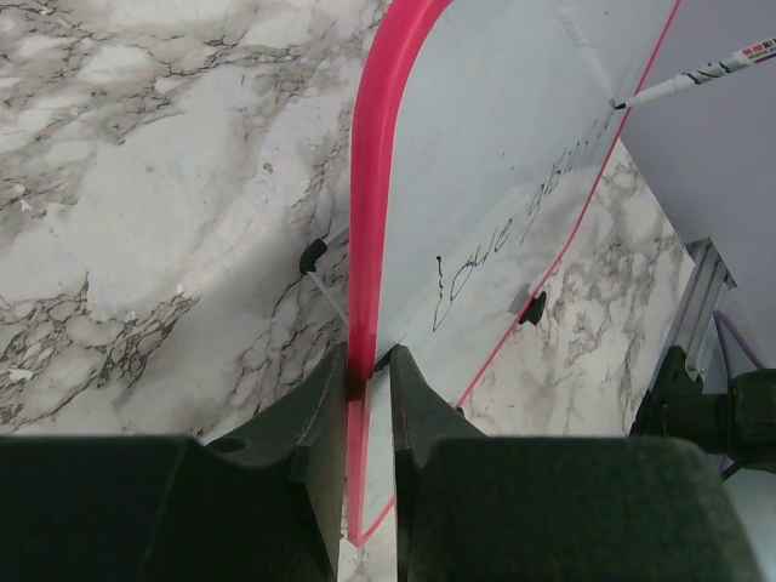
| fingers to the writing @ (505, 238) forward along the gripper's axis | 70 millimeters. |
| left/right shift for the writing @ (505, 238) | 56 millimeters right. |
